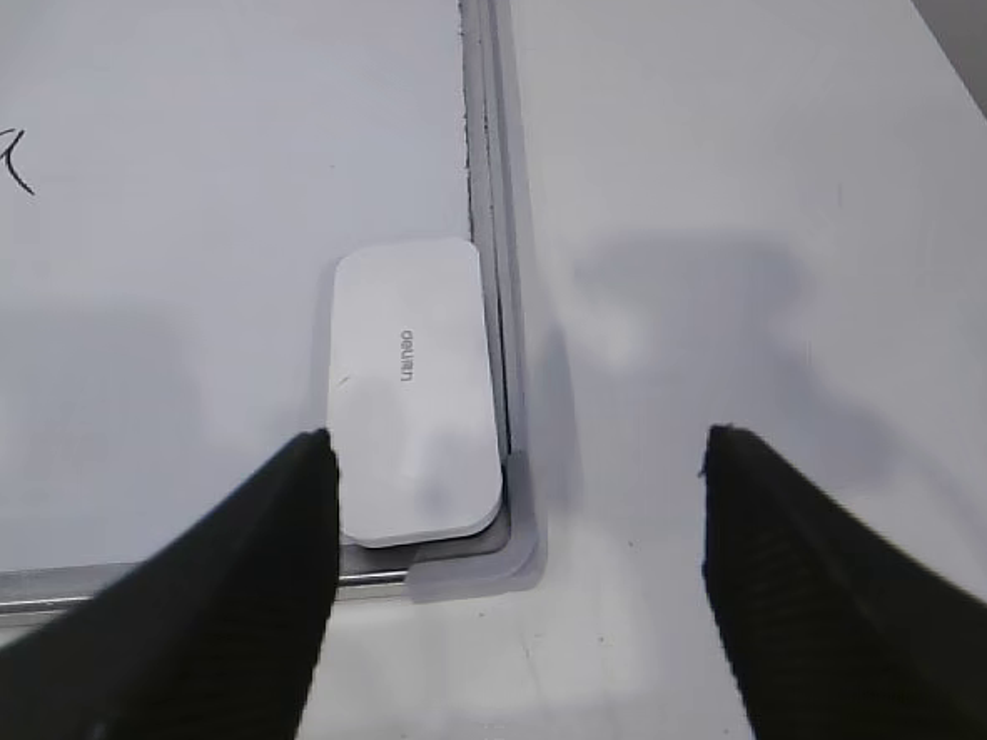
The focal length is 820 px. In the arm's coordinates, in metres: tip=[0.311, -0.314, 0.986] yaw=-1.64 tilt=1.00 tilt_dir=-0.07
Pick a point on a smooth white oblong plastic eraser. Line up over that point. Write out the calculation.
Smooth white oblong plastic eraser: pixel (413, 391)
Where the gripper would land: (507, 680)
Offset right in the image ≈ -0.036 m
Offset up in the image ≈ 0.095 m
Image right, in the arm's axes = (cos(yaw), sin(yaw)) = (cos(-1.64), sin(-1.64)) = (-0.069, -0.998)
Image up, in the arm's axes = (-sin(yaw), cos(yaw)) = (0.998, -0.069)
Move = offset right · image right + offset up · image up = -0.036 · (-0.069, -0.998) + 0.095 · (0.998, -0.069) = (0.097, 0.029) m
Goal = tip + move = (0.311, -0.314) + (0.097, 0.029) = (0.408, -0.285) m
Length of the move = √(0.097² + 0.029²) = 0.101 m
Lined up before the move (within 0.02 m)? 0.101 ≥ 0.02, so no
